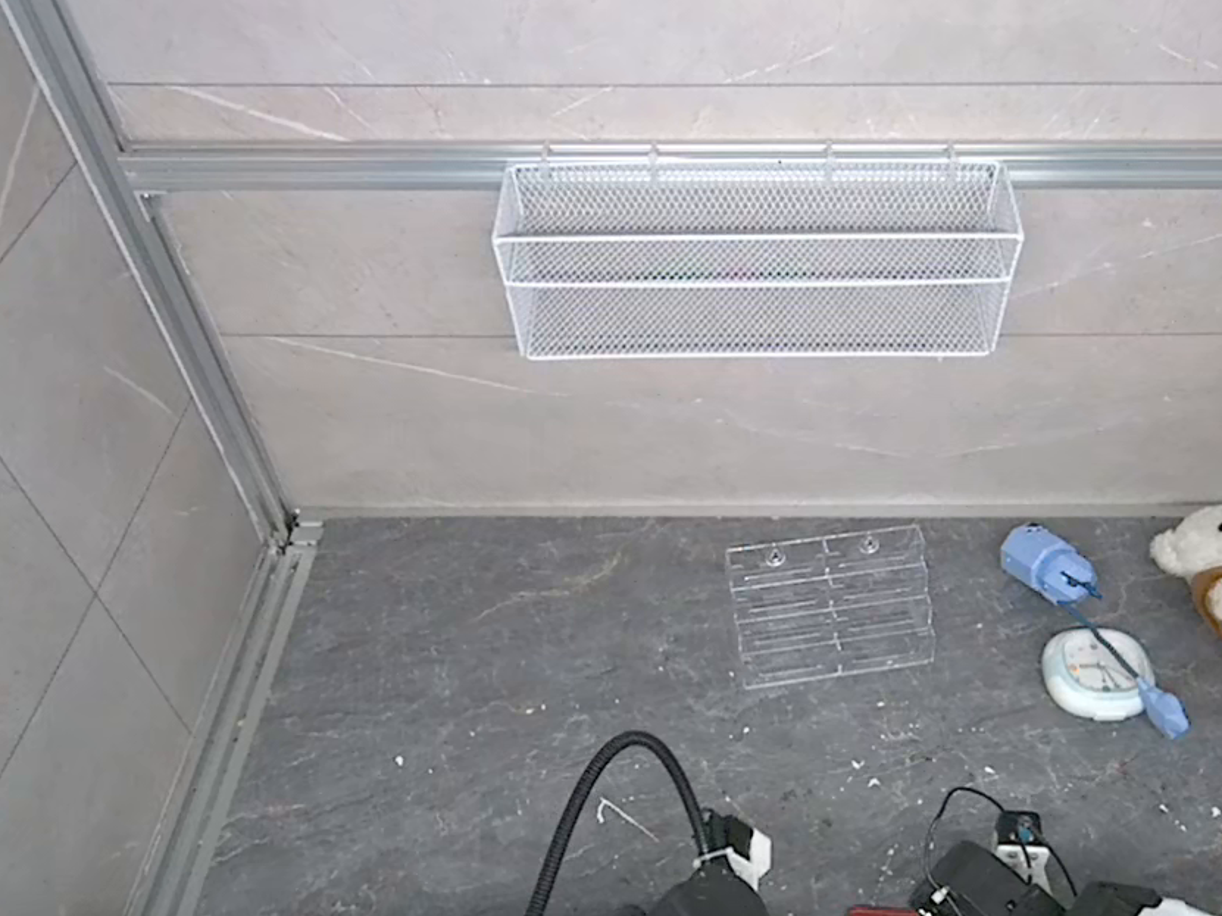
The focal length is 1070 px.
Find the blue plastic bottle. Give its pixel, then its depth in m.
(1035, 553), 1.116 m
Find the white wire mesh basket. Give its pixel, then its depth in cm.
(577, 278), 95.6 cm
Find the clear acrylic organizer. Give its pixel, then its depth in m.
(821, 606), 1.089 m
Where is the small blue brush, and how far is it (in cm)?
(1172, 716), 100.9 cm
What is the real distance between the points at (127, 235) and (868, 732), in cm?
81.8
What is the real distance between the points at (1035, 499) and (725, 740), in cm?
49.8
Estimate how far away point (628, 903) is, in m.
0.94
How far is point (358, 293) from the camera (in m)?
1.05
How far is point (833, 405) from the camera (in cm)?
116.1
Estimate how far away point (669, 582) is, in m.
1.17
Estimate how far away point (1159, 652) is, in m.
1.11
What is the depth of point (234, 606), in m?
1.22
